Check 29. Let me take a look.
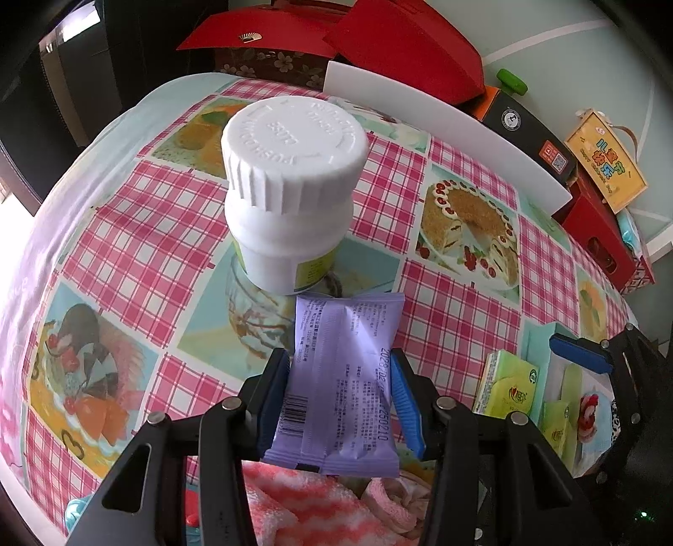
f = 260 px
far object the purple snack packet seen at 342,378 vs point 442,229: point 442,229
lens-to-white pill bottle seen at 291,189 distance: 6.8 cm
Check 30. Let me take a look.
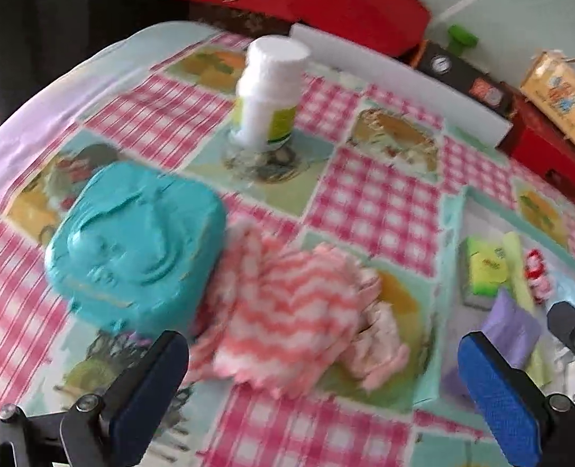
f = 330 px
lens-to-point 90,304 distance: 11.5 cm
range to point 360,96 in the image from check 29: 26.8 cm
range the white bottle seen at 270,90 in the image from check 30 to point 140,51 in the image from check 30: 26.7 cm
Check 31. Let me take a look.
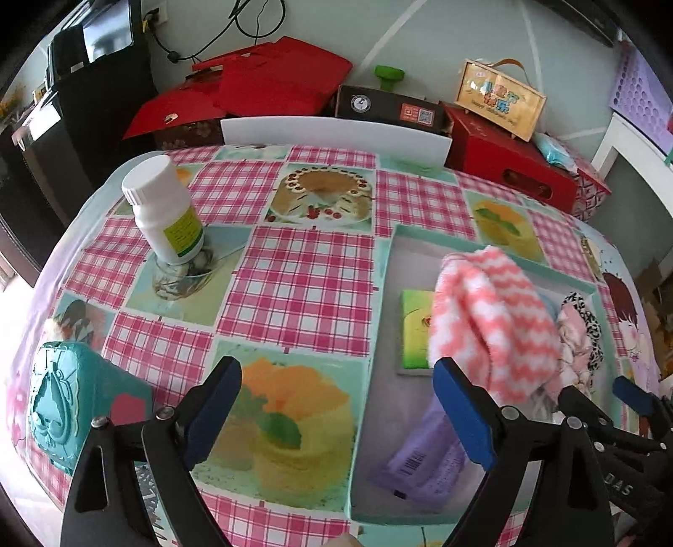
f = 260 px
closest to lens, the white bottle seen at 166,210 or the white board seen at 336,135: the white bottle
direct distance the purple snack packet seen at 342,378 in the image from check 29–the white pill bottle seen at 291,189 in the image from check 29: 7.9 cm
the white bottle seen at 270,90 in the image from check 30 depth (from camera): 24.5 cm
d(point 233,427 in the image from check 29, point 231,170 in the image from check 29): 7.9 cm
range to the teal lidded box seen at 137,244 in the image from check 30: 12.8 cm
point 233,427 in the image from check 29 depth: 6.7 cm
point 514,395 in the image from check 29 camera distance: 13.1 cm
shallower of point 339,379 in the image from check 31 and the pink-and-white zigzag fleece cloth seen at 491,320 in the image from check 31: the pink-and-white zigzag fleece cloth seen at 491,320 in the image from check 31
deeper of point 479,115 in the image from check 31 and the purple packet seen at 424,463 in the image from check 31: point 479,115 in the image from check 31
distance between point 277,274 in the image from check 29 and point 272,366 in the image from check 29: 4.2 cm
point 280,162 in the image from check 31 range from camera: 31.0 cm
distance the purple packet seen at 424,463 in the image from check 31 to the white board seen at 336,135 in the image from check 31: 42.7 cm
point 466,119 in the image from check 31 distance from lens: 40.8 cm
